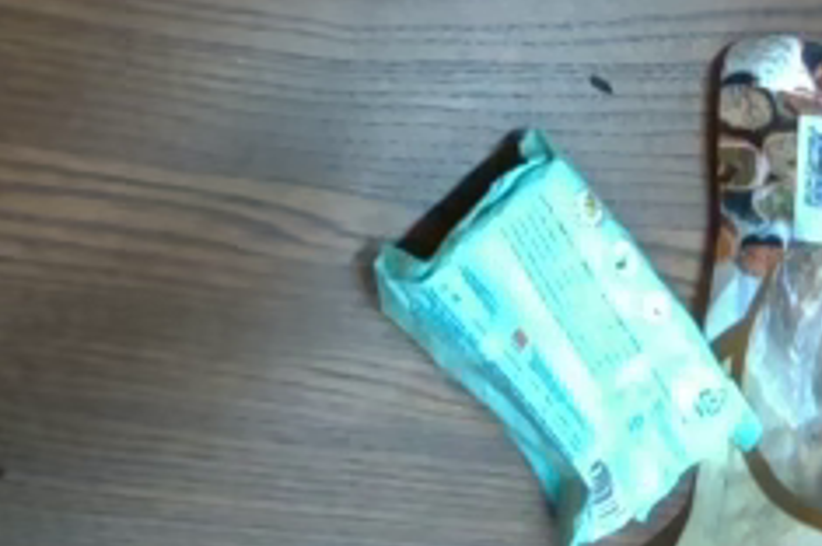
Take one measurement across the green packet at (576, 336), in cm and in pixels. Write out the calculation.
Real size: about 6.5 cm
Endpoints: (486, 403), (658, 277)
Size in the image = sqrt((658 - 486)^2 + (403 - 277)^2) = 213 px
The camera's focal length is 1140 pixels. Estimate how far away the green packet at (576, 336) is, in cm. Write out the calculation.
Depth = focal length * real size / size in the image = 1140 * 6.5 / 213 = 34.8 cm
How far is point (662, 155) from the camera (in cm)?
37.7
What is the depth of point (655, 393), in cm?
35.1
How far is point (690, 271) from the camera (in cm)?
37.8
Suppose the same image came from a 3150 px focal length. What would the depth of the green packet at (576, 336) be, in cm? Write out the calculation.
Depth = focal length * real size / size in the image = 3150 * 6.5 / 213 = 96.1 cm
